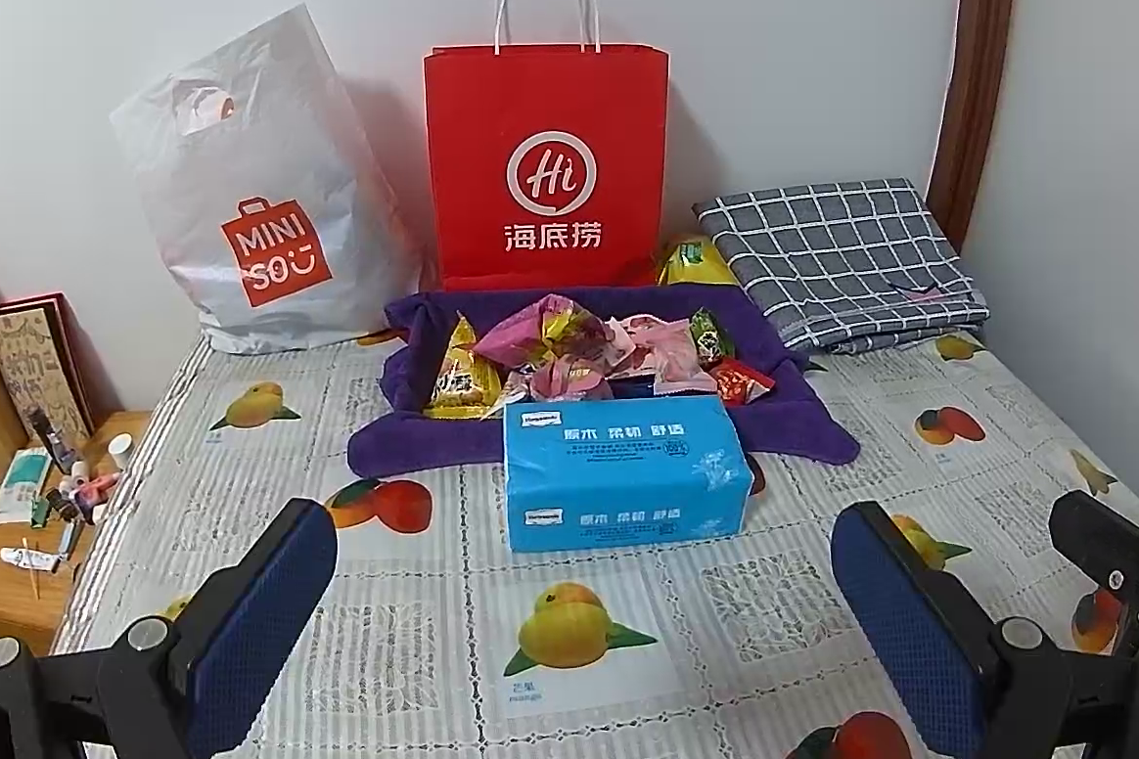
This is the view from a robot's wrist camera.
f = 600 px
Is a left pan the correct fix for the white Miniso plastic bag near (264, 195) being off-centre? yes
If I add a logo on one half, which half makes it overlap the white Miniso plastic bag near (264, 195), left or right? left
